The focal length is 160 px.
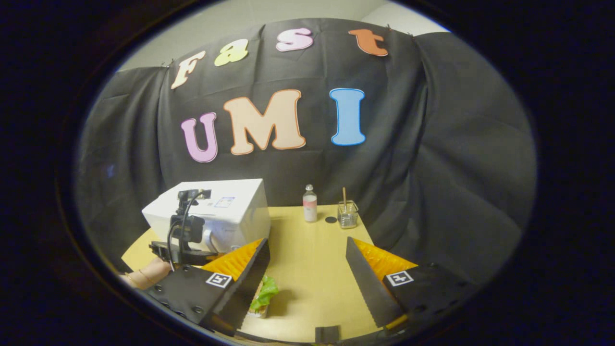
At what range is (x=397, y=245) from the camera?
830 mm

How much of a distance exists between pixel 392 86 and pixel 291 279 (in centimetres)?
95.8

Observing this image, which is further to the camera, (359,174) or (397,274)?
(359,174)

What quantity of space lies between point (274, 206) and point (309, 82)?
2.308ft

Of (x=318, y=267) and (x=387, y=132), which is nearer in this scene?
(x=318, y=267)

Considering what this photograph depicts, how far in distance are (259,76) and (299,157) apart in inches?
18.79

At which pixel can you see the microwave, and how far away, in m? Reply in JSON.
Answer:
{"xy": [226, 209], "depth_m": 0.358}

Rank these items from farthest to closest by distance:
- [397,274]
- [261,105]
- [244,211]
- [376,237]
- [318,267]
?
[376,237] → [261,105] → [318,267] → [244,211] → [397,274]

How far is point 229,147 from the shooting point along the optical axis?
663 mm

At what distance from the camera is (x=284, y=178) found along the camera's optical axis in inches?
28.56

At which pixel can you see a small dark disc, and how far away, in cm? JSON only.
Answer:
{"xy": [330, 219], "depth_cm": 67.8}

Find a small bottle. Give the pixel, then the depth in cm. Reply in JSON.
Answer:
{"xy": [310, 204], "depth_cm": 62.8}

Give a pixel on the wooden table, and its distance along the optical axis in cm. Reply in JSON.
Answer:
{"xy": [307, 250], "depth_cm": 50.5}

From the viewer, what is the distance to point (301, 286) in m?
0.35

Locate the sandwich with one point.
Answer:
(263, 294)

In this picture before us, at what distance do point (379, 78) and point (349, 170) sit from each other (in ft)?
1.75

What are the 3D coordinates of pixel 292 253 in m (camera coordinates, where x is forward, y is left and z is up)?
(0.492, 0.056, -0.313)

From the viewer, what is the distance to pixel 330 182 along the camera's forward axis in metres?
0.73

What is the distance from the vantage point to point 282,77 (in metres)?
0.52

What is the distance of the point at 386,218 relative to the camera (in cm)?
80.6

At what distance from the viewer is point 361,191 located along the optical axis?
0.74 metres

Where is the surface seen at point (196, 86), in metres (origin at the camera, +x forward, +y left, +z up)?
(0.516, 0.607, 0.561)
